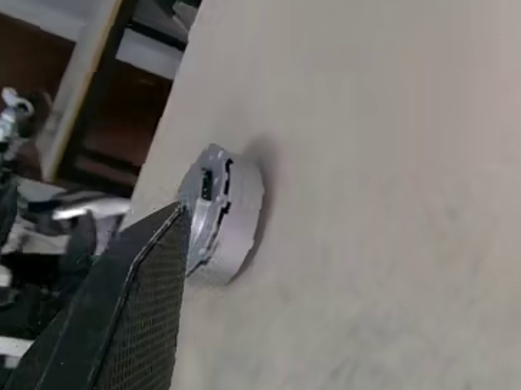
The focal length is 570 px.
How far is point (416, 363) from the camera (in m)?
0.197
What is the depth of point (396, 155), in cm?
24.6
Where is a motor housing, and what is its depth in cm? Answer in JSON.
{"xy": [237, 211], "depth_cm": 32.9}
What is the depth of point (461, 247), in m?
0.199
